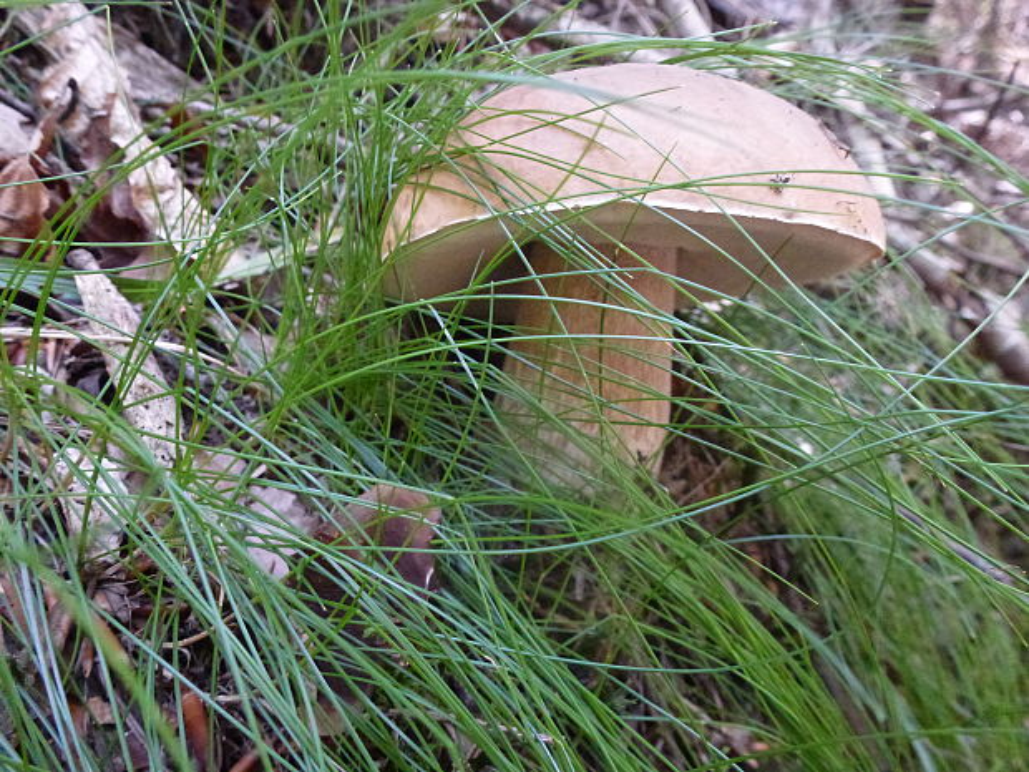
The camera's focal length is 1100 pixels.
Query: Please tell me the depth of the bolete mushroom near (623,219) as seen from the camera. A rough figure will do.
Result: Maybe 0.27 m.
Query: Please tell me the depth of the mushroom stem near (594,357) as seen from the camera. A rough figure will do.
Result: Maybe 0.31 m.
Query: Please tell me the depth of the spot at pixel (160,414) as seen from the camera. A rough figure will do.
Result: Maybe 0.28 m.
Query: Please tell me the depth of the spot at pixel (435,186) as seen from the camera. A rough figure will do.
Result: Maybe 0.26 m.
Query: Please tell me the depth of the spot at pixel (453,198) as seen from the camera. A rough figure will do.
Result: Maybe 0.27 m.
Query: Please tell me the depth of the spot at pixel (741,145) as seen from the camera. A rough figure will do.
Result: Maybe 0.27 m.
